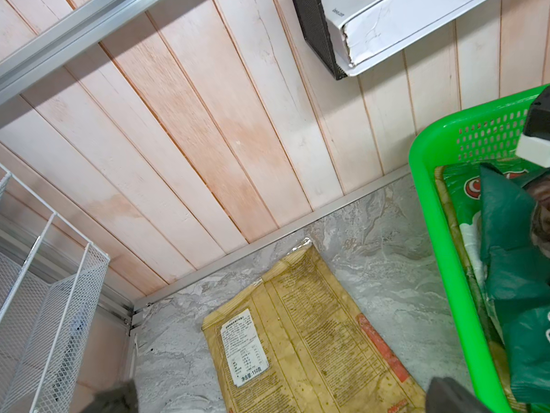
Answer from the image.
The arm's lateral step to align the jaws with the green basket at [477, 133] is 244 mm to the right.
With respect to the gripper tips, the lateral displacement of the tan bag at [324, 399] is 47 mm to the right.
Only counting the approach direction, the green basket at [477, 133] is forward of the fingertip plane by 323 mm.
Moving straight along its axis, the tool tip reaches the level of the tan bag at [324, 399] after 158 mm.
Measured in the wrist cam image, the tan bag at [324, 399]'s vertical distance from the end effector's aim line is 241 mm down.
